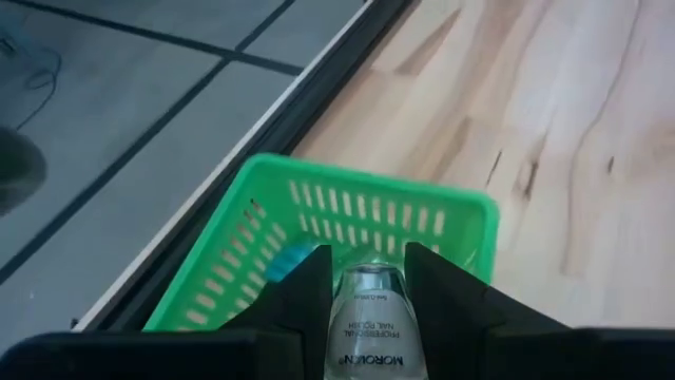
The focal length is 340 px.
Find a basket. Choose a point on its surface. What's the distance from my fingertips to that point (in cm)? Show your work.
Where the fingertips would meet: pixel (371, 253), depth: about 11.0 cm
Basket: pixel (264, 263), depth: about 18.4 cm
Ahead = object depth - fingertip depth = 18.4 - 11.0 = 7.4 cm
Right of the fingertips: about -5.1 cm
Down from the fingertips: about 1.9 cm
Total distance = sqrt(ahead^2 + right^2 + down^2) = sqrt(7.4^2 + (-5.1)^2 + 1.9^2) = 9.2 cm
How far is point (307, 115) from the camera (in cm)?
25.5
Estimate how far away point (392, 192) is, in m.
0.148
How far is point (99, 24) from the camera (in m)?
2.604
